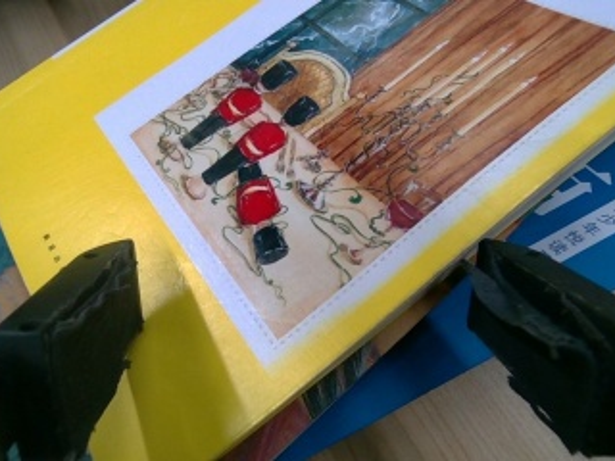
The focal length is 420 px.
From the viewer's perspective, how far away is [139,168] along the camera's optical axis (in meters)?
0.115

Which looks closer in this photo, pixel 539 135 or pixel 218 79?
pixel 539 135

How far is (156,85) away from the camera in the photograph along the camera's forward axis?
0.128m

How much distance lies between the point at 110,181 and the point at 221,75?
0.152ft

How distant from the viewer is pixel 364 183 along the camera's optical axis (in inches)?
4.06

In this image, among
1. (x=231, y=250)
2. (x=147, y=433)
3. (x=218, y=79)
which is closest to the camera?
(x=147, y=433)

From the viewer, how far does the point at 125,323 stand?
0.250ft

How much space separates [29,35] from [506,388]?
32.0 centimetres

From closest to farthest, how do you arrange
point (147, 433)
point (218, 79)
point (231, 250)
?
point (147, 433)
point (231, 250)
point (218, 79)

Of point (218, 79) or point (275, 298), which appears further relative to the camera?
point (218, 79)

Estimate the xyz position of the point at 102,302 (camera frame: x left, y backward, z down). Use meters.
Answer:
(0.034, -0.067, 0.012)

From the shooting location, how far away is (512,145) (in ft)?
0.333

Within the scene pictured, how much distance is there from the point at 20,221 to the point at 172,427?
0.245 ft

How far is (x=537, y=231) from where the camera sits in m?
0.128

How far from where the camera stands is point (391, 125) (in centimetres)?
10.9

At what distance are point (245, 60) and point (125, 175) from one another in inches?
1.99

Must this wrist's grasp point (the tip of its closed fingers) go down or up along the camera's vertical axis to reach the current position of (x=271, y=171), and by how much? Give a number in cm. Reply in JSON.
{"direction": "up", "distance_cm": 2.2}

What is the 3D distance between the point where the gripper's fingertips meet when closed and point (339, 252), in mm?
18

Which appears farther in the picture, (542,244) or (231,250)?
(542,244)

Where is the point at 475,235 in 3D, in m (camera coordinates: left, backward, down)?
(-0.033, -0.085, 0.001)

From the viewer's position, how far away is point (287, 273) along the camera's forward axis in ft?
0.315

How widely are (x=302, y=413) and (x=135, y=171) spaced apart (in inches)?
3.07

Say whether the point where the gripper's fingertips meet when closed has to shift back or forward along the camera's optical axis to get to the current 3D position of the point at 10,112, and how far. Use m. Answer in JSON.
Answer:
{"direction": "forward", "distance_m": 0.020}

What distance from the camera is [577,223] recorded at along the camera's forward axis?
0.417 feet

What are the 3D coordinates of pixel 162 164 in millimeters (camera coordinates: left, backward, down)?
(41, -114, -19)

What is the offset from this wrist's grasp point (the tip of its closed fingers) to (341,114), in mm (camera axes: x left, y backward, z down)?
(-10, 0, -38)
